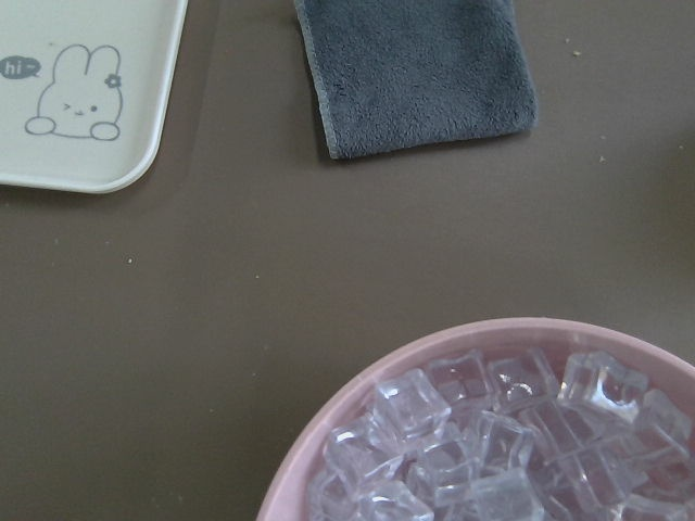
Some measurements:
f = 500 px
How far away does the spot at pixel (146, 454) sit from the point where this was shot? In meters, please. 0.272 m.
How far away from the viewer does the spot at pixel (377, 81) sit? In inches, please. 11.6 in.
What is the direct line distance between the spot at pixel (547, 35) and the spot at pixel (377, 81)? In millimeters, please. 112 mm.
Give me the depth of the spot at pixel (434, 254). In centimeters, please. 28.5 cm.
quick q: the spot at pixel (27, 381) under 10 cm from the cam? No.
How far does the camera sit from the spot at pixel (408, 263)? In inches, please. 11.2 in.
